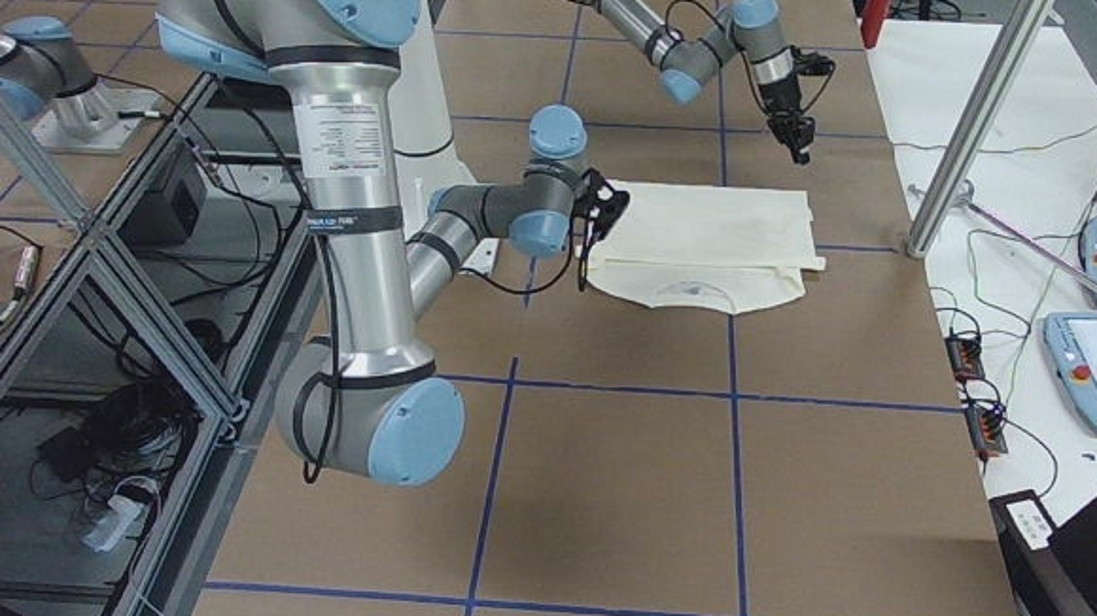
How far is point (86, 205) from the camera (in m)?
1.540
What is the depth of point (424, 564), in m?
1.057
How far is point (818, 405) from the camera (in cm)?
122.8
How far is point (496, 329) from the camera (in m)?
1.326
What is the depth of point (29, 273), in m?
1.420
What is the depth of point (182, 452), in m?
1.996
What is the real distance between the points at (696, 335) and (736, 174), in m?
0.501
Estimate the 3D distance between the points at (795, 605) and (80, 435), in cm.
207.0
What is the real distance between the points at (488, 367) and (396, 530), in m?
0.342
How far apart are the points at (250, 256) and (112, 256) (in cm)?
85.9
